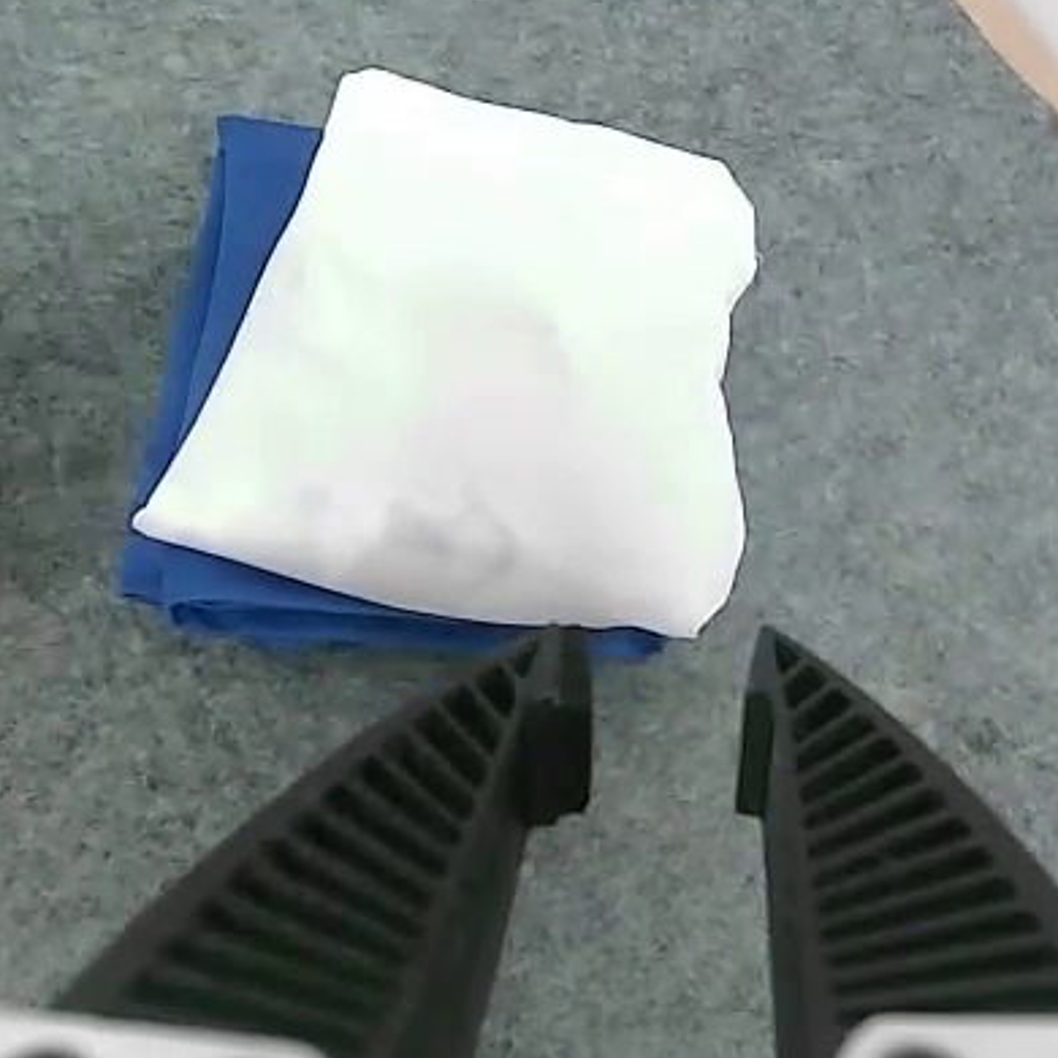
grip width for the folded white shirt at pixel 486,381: 12 cm
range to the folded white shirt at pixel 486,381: 30 cm
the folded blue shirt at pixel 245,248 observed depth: 31 cm
